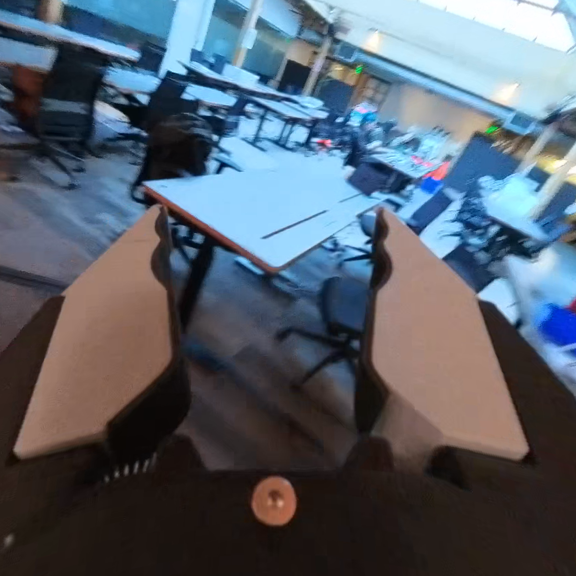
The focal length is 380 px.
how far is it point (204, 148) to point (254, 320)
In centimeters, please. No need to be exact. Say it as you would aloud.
One hundred nine centimetres
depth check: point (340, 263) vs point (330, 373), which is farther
Point (340, 263)
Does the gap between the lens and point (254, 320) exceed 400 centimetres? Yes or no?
No
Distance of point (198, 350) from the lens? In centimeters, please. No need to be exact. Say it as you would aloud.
One hundred ninety-eight centimetres
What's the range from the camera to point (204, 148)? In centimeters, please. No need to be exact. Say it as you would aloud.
Two hundred nine centimetres
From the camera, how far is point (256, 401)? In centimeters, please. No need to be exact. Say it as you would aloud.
One hundred ninety-one centimetres
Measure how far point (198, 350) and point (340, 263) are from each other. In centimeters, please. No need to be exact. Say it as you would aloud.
Two hundred four centimetres
